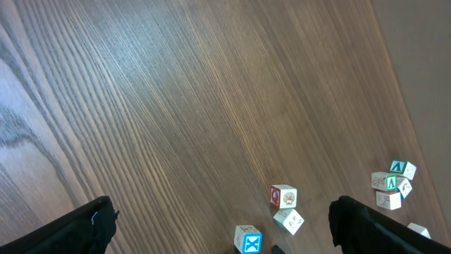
Is the horse cube at (287, 216) on the left or right of the gripper as seen in the photo?
=> right
Tell me whether the hand should shift up or down, as the wrist camera sees it, to point at the horse cube at (287, 216).
=> down
For the fingertips to meet the blue-faced cube at (248, 240), what sideways, vertical and forward/back shift is required? Round it.
=> 3 cm to the right, then 22 cm down, then 15 cm forward
